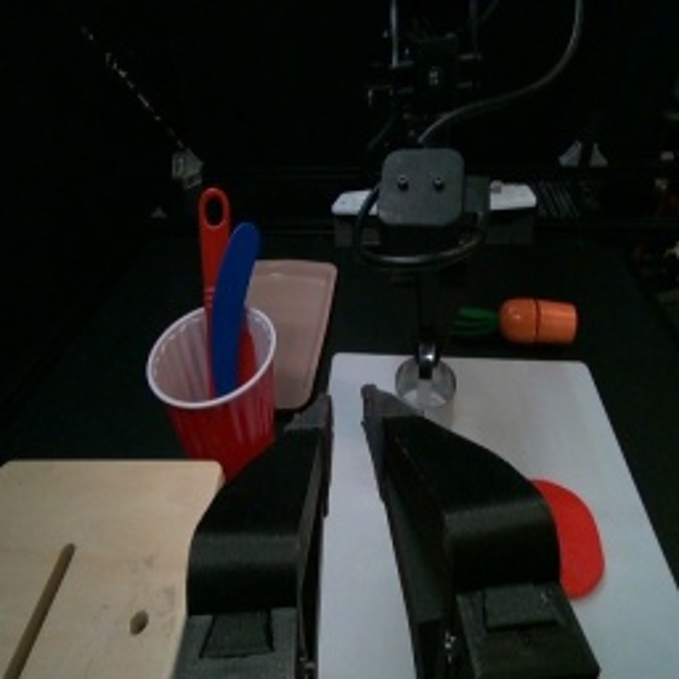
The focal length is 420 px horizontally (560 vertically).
How far are the point at (629, 51) and the point at (107, 468) from each other (inches)? Just the number.
31.1
Quick one: depth of the point at (261, 428) (inches)? Just the number.
12.4
the depth at the point at (629, 51) (inches)? Just the number.
24.4
